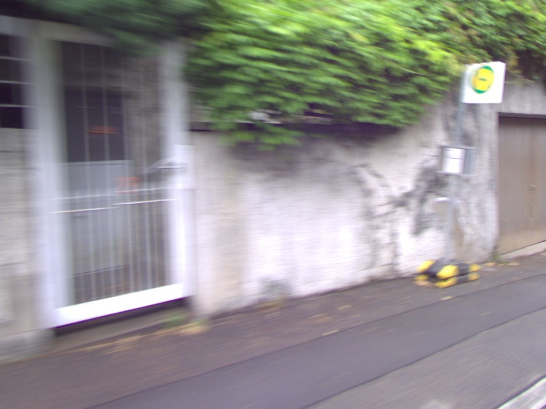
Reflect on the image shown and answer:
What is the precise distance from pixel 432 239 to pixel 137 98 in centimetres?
411

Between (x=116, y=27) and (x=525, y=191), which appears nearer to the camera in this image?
(x=116, y=27)

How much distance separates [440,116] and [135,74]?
13.3 feet

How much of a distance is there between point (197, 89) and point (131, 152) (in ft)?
6.16

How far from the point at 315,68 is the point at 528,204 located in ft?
19.4

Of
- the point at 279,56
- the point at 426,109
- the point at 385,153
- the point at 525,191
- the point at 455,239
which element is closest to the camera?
the point at 279,56

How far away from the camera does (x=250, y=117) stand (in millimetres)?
3918

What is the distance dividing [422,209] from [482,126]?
183cm

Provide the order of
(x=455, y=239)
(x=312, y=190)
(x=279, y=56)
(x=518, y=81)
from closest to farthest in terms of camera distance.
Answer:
1. (x=279, y=56)
2. (x=312, y=190)
3. (x=455, y=239)
4. (x=518, y=81)

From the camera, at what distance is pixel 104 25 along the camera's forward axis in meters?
2.91

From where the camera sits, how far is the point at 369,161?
5.30m

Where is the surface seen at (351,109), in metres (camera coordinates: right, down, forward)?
(0.78, -0.91, 4.53)

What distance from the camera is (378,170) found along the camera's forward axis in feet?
17.6

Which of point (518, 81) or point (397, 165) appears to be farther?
point (518, 81)

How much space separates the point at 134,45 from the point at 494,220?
19.1 feet

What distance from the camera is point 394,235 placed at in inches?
220

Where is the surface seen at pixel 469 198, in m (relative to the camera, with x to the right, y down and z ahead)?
(2.81, -0.08, 6.53)

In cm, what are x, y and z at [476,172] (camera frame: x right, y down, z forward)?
(298, -45, 661)

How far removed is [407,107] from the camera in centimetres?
513

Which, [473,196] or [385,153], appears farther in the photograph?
[473,196]

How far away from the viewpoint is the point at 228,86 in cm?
393

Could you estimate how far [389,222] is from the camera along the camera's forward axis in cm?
552

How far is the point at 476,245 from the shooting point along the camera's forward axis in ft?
22.0
